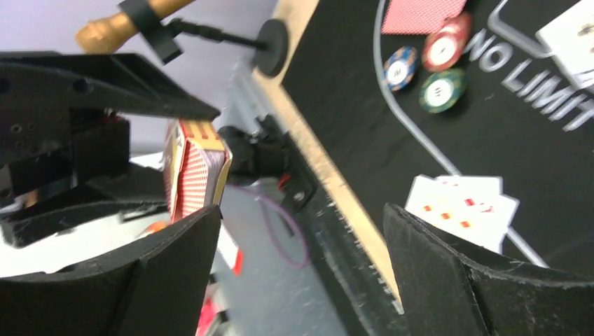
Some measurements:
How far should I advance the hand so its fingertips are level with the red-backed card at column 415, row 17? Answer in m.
about 0.281 meters

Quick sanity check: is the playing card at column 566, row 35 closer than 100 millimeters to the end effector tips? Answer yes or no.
no

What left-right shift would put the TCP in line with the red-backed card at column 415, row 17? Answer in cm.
13.1 centimeters to the right

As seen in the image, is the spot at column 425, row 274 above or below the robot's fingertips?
below

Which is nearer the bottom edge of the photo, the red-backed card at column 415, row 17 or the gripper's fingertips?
the gripper's fingertips

